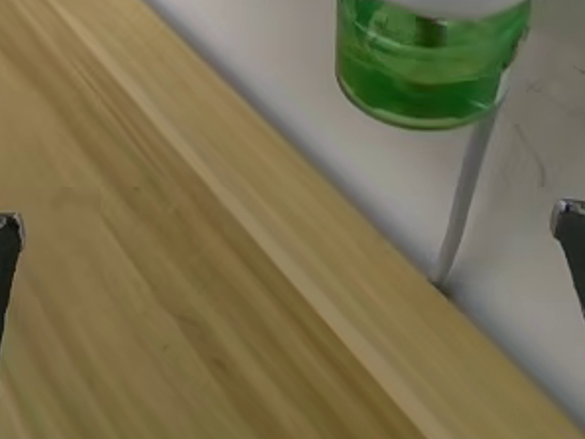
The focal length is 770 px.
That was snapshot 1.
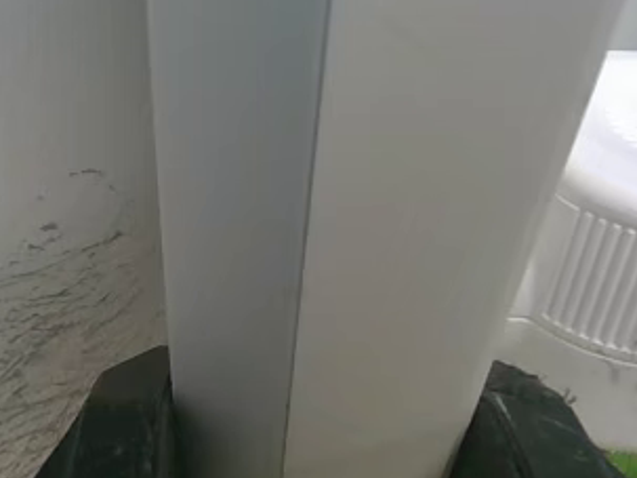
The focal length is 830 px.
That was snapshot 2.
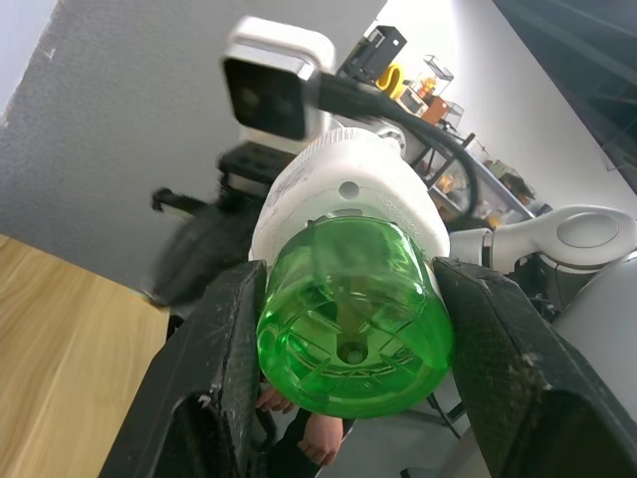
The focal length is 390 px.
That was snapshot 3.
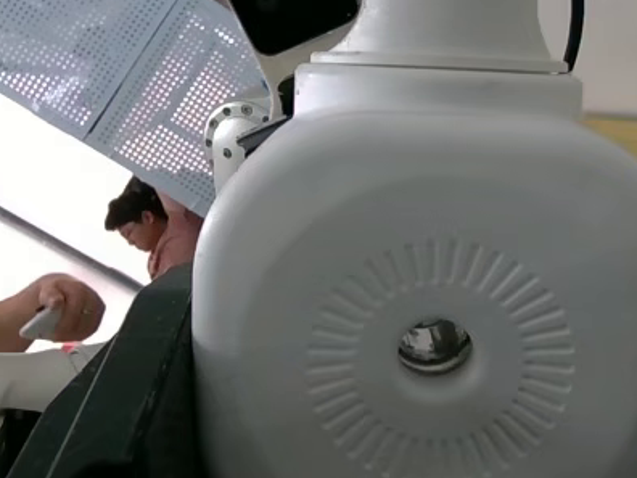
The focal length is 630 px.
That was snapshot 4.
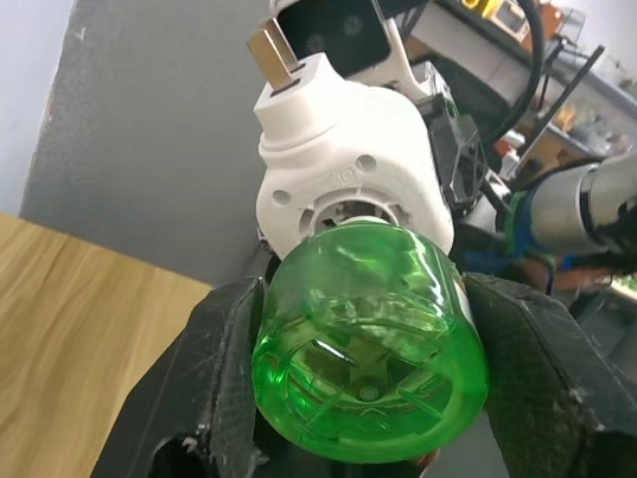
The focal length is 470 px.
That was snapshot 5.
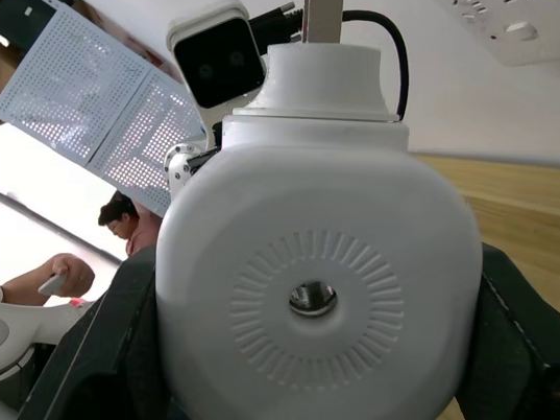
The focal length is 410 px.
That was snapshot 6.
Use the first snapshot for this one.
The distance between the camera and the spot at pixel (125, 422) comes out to thirteen inches.
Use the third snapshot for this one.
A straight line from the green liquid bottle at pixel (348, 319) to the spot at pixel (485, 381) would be one inch long.
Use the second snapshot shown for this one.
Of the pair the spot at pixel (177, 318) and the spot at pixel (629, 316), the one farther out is the spot at pixel (629, 316).
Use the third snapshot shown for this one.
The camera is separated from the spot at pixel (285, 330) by three inches.
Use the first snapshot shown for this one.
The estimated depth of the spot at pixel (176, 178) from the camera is seventeen inches.
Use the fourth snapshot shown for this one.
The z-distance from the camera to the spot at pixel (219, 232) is three inches.
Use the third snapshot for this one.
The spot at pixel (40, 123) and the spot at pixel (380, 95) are twenty-five inches apart.
